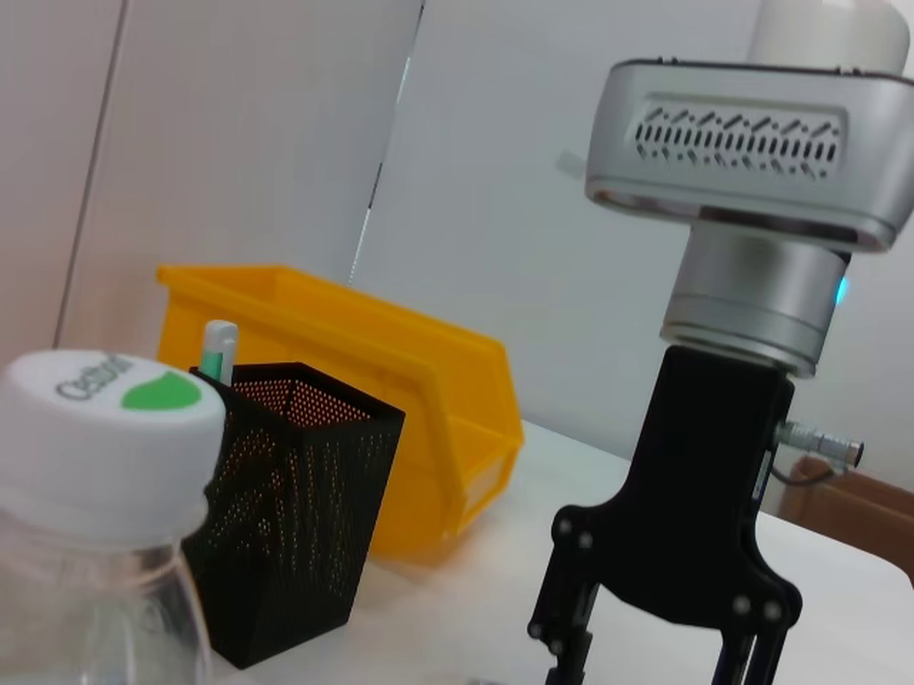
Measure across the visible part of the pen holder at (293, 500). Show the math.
Real size ≈ 13.6 cm
Edges: (287, 649), (299, 363)
Size in pixels = √((299 − 287)² + (649 − 363)²) = 286 px
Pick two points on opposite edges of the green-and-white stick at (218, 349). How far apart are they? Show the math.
Real size ≈ 2.7 cm
Edges: (214, 379), (224, 320)
Size in pixels = √((224 − 214)² + (379 − 320)²) = 60 px
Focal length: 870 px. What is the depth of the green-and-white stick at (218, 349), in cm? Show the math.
Distance from the camera = focal length × real size ÷ size in pixels = 870 × 2.7 ÷ 60 = 39.1 cm
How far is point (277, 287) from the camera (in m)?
0.635
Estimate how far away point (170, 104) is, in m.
0.600
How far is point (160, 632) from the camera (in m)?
0.136
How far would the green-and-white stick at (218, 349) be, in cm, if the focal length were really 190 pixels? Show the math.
Distance from the camera = focal length × real size ÷ size in pixels = 190 × 2.7 ÷ 60 = 8.6 cm
